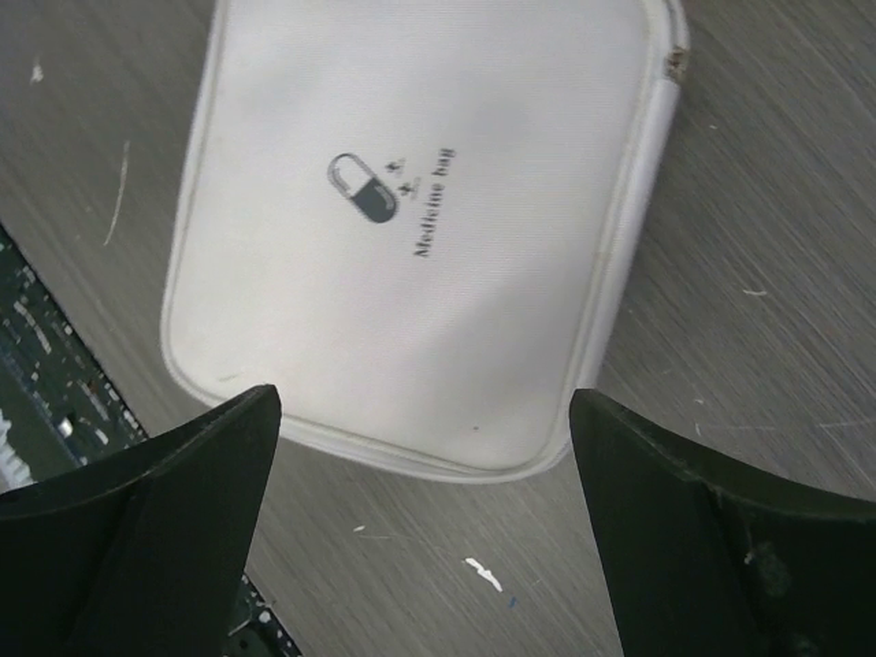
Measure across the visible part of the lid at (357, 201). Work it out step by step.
Actual span ≈ 23.2 cm
Edges: (186, 167), (632, 256)
Span in the image = sqrt((632 - 186)^2 + (256 - 167)^2) = 455 px
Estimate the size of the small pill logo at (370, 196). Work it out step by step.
Actual span ≈ 4.1 cm
Edges: (333, 159), (392, 218)
Span in the image = sqrt((392 - 333)^2 + (218 - 159)^2) = 83 px
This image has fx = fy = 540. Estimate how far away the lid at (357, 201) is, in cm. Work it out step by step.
Distance = focal length * actual span / span in the image = 540 * 23.2 / 455 = 27.5 cm
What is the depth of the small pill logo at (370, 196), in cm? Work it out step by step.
Distance = focal length * actual span / span in the image = 540 * 4.1 / 83 = 26.7 cm
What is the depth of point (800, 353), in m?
0.316
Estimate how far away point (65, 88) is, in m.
0.407
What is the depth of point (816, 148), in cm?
30.9
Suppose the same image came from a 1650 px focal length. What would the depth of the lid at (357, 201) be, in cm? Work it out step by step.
Distance = focal length * actual span / span in the image = 1650 * 23.2 / 455 = 84.1 cm
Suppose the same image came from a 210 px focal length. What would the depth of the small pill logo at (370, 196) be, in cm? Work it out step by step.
Distance = focal length * actual span / span in the image = 210 * 4.1 / 83 = 10.4 cm
